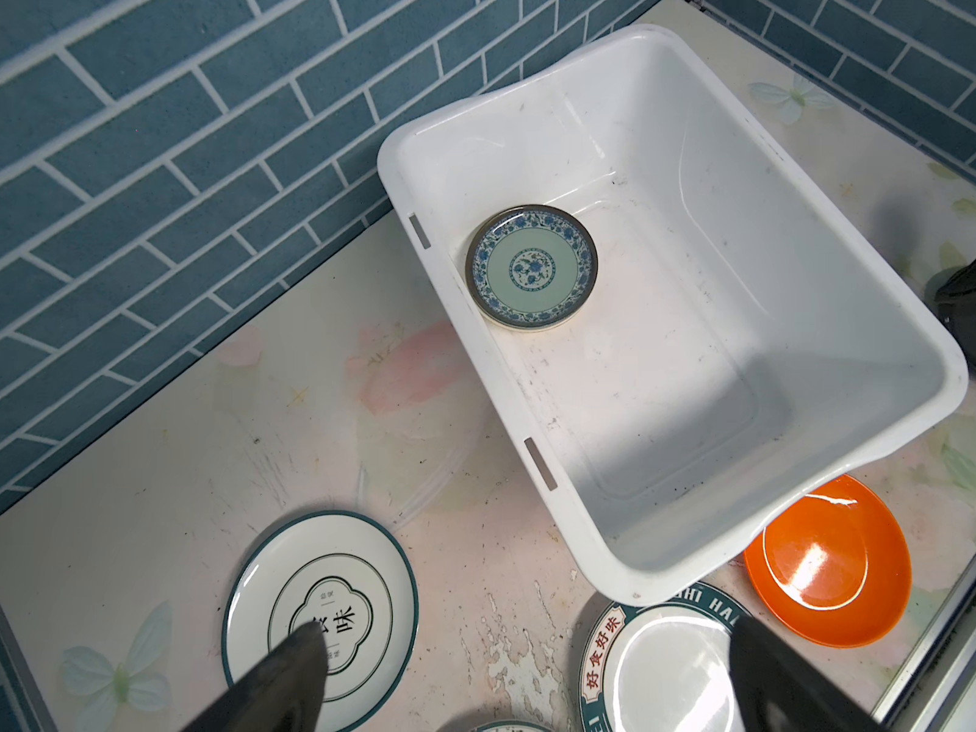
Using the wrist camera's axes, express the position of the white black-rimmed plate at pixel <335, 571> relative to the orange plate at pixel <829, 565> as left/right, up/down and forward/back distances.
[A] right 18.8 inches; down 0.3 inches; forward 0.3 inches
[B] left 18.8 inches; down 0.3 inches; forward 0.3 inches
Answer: [B] left 18.8 inches; down 0.3 inches; forward 0.3 inches
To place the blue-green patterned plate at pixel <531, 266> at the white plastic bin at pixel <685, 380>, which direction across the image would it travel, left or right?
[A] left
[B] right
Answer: [B] right
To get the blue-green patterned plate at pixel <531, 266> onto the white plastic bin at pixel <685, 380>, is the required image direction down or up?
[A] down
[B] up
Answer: [A] down
